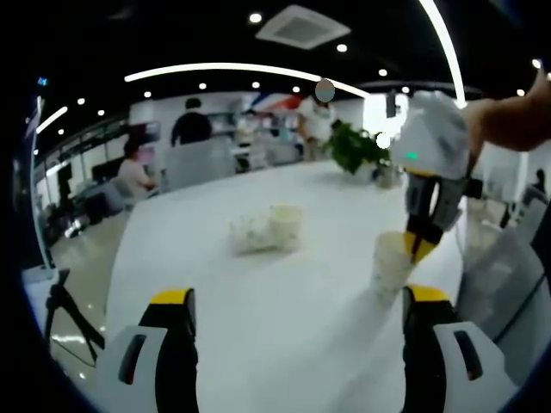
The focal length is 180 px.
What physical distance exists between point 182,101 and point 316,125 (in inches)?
168.39

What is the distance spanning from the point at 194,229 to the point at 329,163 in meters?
1.229

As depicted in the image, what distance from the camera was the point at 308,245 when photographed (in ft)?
1.375

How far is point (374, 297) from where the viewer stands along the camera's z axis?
266 millimetres

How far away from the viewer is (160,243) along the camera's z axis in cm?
41.6

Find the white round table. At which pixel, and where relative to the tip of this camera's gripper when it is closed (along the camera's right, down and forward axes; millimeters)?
(259, 284), offset (-60, 81, 186)

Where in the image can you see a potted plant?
[355,146]

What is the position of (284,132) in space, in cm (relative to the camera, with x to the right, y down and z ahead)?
(-24.2, -198.3, 433.2)

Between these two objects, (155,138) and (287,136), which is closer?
(155,138)

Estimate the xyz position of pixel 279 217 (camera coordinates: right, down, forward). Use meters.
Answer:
(-0.033, 0.013, 0.417)

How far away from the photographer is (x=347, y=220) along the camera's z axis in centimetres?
52.9

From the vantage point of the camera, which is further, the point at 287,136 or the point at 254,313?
the point at 287,136

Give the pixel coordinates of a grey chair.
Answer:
(509,275)

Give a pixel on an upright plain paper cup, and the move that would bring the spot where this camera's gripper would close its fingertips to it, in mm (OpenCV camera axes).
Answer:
(388, 263), offset (131, 20, 94)

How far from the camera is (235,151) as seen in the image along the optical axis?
291.6cm

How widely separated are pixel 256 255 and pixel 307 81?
6.705m

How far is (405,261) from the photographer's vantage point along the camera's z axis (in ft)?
0.666

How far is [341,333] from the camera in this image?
212 mm

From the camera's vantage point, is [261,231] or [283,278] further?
[261,231]

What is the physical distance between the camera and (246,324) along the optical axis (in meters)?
0.229

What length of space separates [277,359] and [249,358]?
38mm
